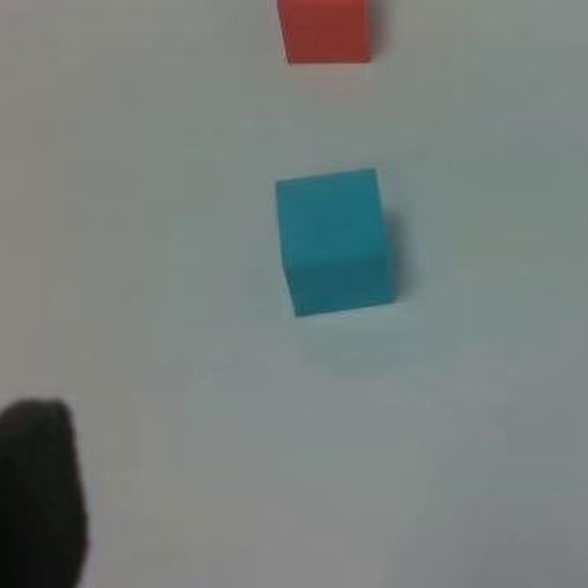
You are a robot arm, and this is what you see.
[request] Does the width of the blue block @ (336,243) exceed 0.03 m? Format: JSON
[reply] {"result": true}
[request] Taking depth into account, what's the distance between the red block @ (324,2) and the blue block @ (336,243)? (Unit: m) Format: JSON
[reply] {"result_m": 0.132}
